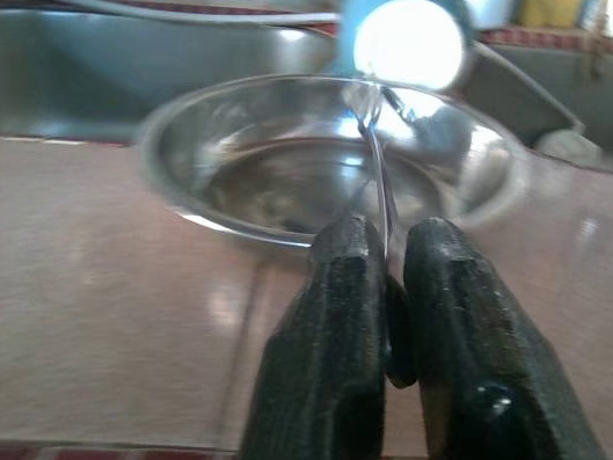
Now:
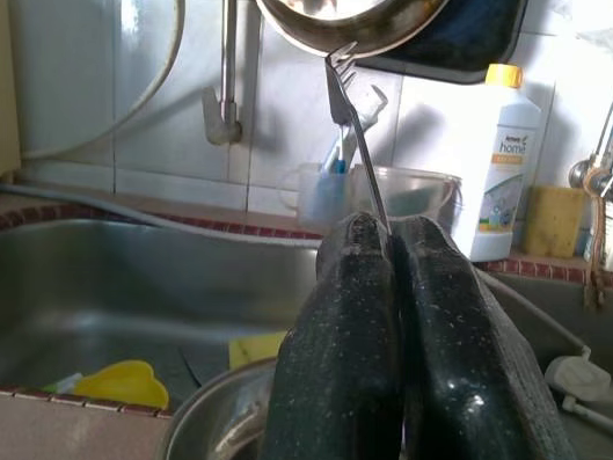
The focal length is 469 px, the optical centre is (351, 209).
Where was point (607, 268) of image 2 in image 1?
[609, 33]
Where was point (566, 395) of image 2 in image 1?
hidden
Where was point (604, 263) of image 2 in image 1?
[606, 28]
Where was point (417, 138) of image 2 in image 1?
out of view
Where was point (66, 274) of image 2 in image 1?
[13, 74]
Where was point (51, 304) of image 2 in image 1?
[5, 109]
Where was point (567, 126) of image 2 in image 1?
out of view
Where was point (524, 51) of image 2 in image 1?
out of view
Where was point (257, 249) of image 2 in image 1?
[226, 32]
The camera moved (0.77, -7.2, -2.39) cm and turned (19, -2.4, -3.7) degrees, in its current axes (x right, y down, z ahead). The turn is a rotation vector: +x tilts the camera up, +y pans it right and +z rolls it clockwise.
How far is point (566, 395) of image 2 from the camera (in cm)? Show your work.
Match in image 1: hidden, so can't triangulate
Estimated depth: about 54.8 cm
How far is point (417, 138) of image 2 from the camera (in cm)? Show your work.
Match in image 1: out of view, so can't triangulate
Estimated depth: about 61.7 cm
